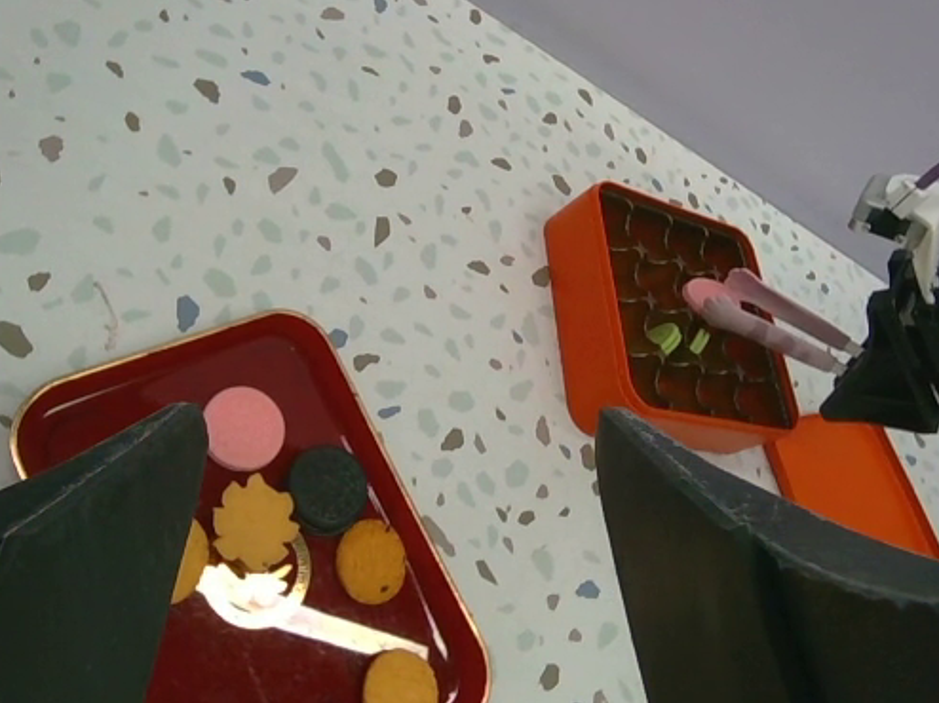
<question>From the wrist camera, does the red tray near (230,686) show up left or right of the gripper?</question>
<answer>left</answer>
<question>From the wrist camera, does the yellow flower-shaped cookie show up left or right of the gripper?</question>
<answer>left</answer>
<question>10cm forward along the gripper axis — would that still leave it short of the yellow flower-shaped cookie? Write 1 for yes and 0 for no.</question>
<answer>0</answer>
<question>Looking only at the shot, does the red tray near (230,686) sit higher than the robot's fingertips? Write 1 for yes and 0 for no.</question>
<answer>0</answer>
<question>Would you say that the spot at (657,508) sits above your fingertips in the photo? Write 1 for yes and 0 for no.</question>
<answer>0</answer>
